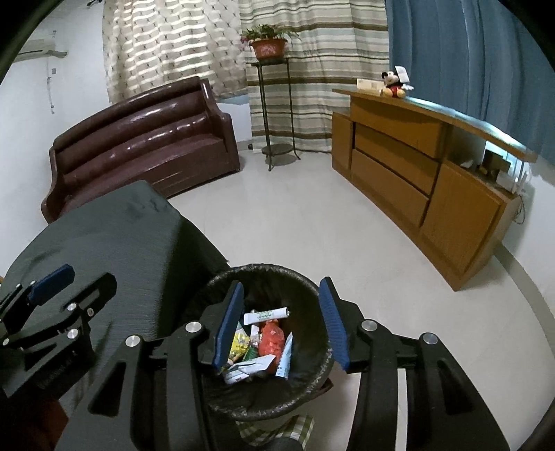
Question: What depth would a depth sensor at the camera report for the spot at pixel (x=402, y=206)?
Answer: approximately 98 centimetres

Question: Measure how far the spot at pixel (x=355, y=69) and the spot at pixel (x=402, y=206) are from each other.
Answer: approximately 122 centimetres

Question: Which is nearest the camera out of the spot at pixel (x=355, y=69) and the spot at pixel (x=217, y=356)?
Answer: the spot at pixel (x=217, y=356)

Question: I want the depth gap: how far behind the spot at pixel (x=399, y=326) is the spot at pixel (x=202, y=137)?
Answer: approximately 102 centimetres

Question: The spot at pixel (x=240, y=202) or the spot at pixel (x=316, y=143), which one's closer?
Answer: the spot at pixel (x=240, y=202)

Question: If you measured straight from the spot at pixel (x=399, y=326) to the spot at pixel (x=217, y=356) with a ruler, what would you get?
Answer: approximately 83 centimetres

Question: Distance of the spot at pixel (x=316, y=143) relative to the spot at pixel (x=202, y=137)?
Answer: approximately 107 centimetres

